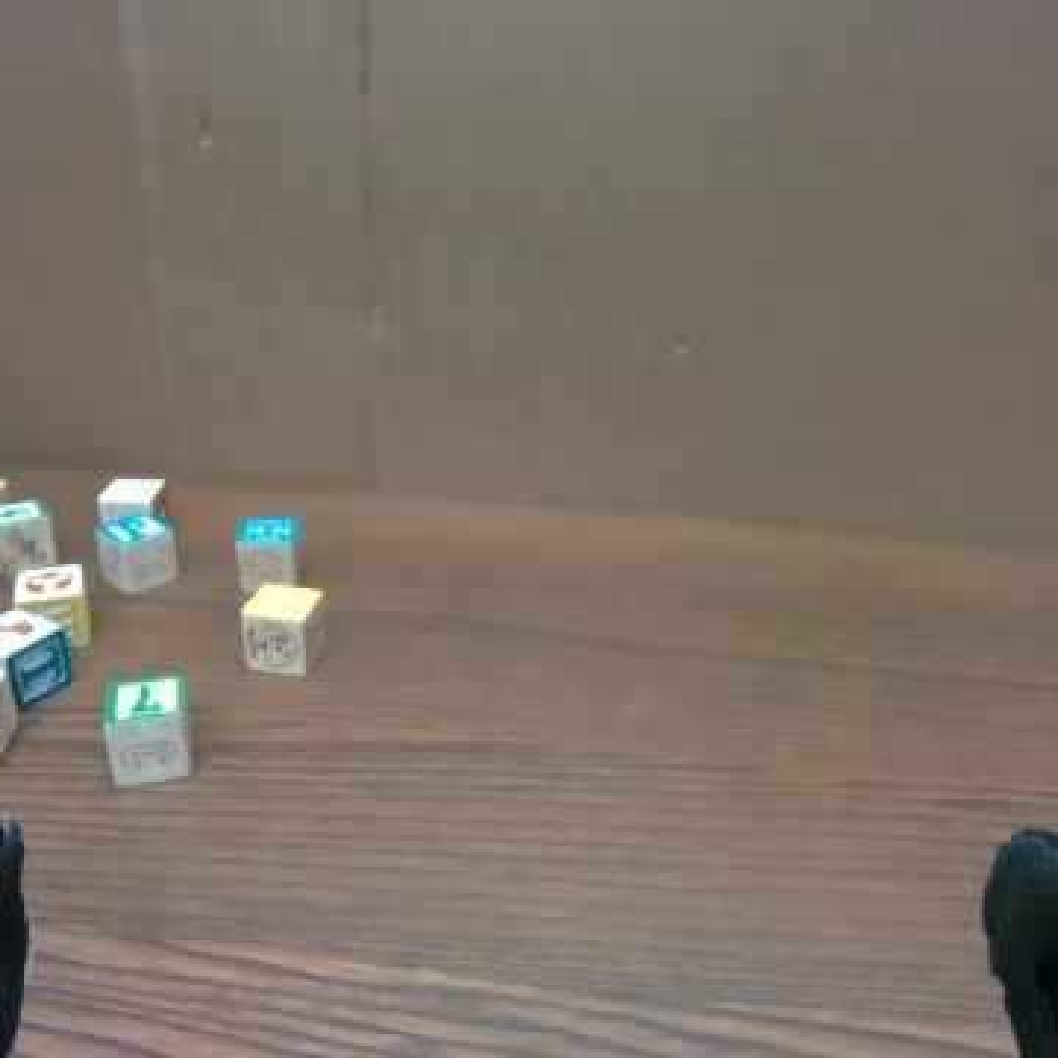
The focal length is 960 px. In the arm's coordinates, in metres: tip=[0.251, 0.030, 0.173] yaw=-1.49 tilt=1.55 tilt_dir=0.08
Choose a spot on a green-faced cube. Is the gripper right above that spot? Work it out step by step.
Green-faced cube: pixel (145, 715)
Where the gripper would land: below the picture
Error right in the picture ≈ -0.145 m
Error up in the picture ≈ 0.227 m
Picture right, in the arm's axes = (cos(yaw), sin(yaw)) = (cos(-1.49), sin(-1.49)) = (0.081, -0.997)
Picture up, in the arm's axes = (-sin(yaw), cos(yaw)) = (0.997, 0.081)
Move = error right × picture right + error up × picture up = -0.145 × (0.081, -0.997) + 0.227 × (0.997, 0.081) = (0.215, 0.163) m
Target = tip + move = (0.251, 0.030) + (0.215, 0.163) = (0.466, 0.193) m
Distance to move = √(0.215² + 0.163²) = 0.270 m
Lined up (within 0.02 m)? 0.270 ≥ 0.02, so no
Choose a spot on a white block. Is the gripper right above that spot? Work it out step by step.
White block: pixel (283, 615)
Where the gripper would land: below the picture
Error right in the picture ≈ -0.111 m
Error up in the picture ≈ 0.307 m
Picture right, in the arm's axes = (cos(yaw), sin(yaw)) = (cos(-1.49), sin(-1.49)) = (0.081, -0.997)
Picture up, in the arm's axes = (-sin(yaw), cos(yaw)) = (0.997, 0.081)
Move = error right × picture right + error up × picture up = -0.111 × (0.081, -0.997) + 0.307 × (0.997, 0.081) = (0.297, 0.136) m
Target = tip + move = (0.251, 0.030) + (0.297, 0.136) = (0.548, 0.166) m
Distance to move = √(0.297² + 0.136²) = 0.327 m
Lined up (within 0.02 m)? 0.327 ≥ 0.02, so no
